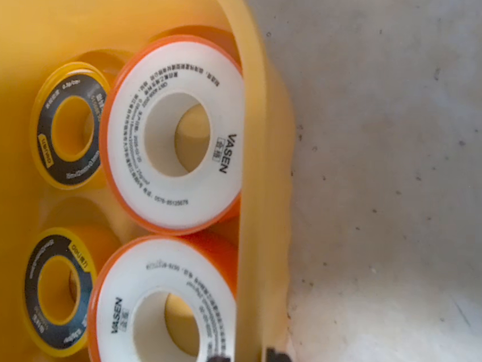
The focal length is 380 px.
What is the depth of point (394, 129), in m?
0.140
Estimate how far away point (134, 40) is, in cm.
16.6
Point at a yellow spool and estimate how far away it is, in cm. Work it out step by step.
Location: (70, 253)
Endpoints: (41, 348), (83, 225)
Size in the image = √((83 − 41)² + (348 − 225)²) = 130 px
Actual size ≈ 5.6 cm
Depth = focal length × actual size / size in the image = 380 × 5.6 / 130 = 16.4 cm
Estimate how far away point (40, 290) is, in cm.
17.5
